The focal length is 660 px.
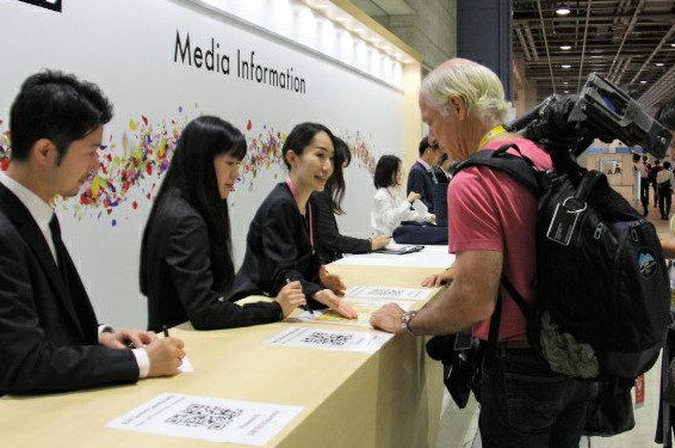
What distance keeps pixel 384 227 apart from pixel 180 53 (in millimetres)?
2218

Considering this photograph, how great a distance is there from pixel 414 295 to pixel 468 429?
1545 millimetres

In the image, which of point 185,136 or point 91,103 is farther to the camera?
point 185,136

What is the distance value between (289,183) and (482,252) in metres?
1.13

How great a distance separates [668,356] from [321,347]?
1.29 metres

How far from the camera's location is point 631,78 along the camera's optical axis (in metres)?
21.9

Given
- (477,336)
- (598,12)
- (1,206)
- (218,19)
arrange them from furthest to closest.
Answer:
(598,12) → (218,19) → (477,336) → (1,206)

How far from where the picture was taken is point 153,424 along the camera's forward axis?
1.20 metres

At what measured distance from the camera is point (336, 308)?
6.77ft

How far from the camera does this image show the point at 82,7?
9.34 ft

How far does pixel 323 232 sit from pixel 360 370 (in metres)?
1.97

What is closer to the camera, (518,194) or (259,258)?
(518,194)

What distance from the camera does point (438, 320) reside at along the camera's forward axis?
1594 millimetres

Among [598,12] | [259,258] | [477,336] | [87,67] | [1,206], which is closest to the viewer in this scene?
[1,206]

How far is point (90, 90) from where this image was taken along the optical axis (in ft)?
4.73

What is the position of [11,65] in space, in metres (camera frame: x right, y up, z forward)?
(-1.20, 0.59, 2.50)

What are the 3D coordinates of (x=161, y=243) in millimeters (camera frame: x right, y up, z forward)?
(-481, -52, 1842)

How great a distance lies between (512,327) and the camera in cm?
154

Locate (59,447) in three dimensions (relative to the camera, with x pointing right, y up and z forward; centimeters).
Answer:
(-45, -36, 111)

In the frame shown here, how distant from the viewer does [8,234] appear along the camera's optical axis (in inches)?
50.4

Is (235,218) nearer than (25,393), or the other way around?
(25,393)

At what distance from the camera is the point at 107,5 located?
3004mm

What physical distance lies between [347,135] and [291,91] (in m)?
1.35
